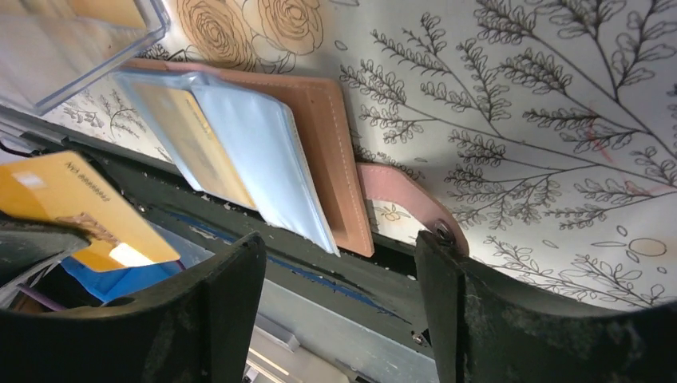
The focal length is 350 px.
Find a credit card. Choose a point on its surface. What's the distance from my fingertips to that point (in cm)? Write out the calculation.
Where the fingertips would meet: pixel (339, 238), depth ≈ 14.9 cm
Credit card: pixel (79, 207), depth ≈ 16.1 cm
Ahead = object depth - fingertip depth = 16.1 - 14.9 = 1.2 cm
Right of the fingertips ≈ -12.3 cm
Down from the fingertips ≈ -1.2 cm
Distance = √(ahead² + right² + down²) = √(1.2² + (-12.3)² + (-1.2)²) = 12.4 cm
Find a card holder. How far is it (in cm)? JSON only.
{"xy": [338, 152], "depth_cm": 14.2}
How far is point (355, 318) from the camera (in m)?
0.308
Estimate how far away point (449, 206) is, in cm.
14.3
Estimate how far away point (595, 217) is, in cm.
11.1
